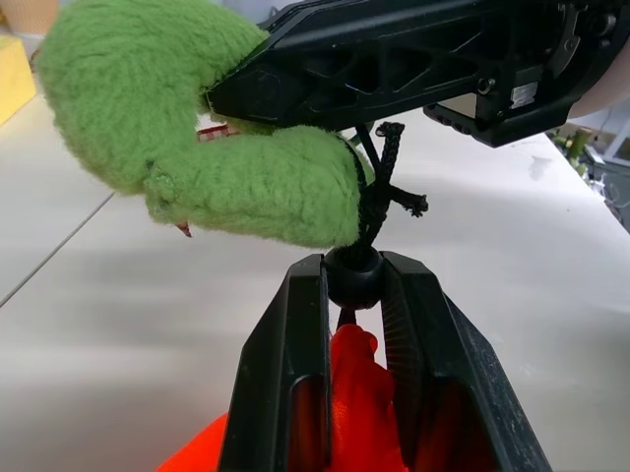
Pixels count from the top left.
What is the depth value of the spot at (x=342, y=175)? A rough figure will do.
0.08 m
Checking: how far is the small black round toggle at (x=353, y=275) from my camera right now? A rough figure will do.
0.09 m
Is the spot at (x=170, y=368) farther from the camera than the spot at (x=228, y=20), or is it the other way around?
the spot at (x=170, y=368)
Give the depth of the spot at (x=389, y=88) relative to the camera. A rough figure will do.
0.09 m
